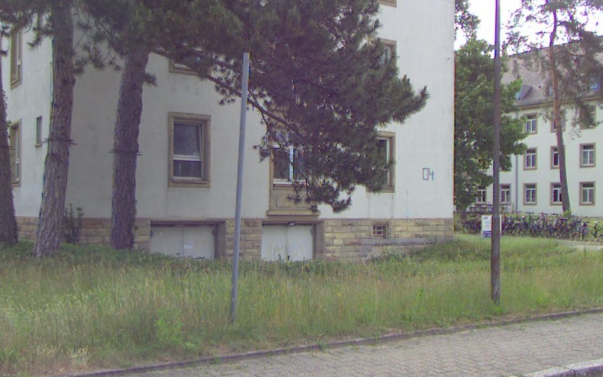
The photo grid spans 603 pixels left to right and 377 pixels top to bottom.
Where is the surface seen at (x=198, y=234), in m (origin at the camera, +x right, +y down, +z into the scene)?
(-3.42, 1.47, 21.40)

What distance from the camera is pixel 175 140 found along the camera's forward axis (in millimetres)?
24027

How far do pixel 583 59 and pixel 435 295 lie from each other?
51.3 m

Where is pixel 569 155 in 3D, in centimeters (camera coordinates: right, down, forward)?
(2576, -311, 6799)

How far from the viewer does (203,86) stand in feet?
69.2

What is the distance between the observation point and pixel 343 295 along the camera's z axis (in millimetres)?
8232

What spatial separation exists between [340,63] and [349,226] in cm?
1260

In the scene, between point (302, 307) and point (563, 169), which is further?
point (563, 169)

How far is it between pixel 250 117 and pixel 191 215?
386 cm

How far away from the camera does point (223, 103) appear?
2155 cm

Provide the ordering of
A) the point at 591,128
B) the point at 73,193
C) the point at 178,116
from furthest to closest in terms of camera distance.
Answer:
the point at 591,128, the point at 178,116, the point at 73,193

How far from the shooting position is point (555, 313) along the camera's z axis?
9181 millimetres

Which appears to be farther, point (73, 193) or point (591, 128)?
point (591, 128)

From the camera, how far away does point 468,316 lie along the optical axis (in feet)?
27.2

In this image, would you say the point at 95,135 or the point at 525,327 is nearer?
the point at 525,327

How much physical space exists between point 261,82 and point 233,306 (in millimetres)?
10971

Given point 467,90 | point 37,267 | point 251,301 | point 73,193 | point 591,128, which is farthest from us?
point 591,128

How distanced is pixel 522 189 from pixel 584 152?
725 cm

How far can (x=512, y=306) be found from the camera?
8.98m

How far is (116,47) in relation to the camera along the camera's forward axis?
998cm

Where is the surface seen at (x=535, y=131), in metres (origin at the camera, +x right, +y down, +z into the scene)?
(23.55, -5.54, 70.84)

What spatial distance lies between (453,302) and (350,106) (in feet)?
21.0

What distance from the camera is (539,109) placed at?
231ft
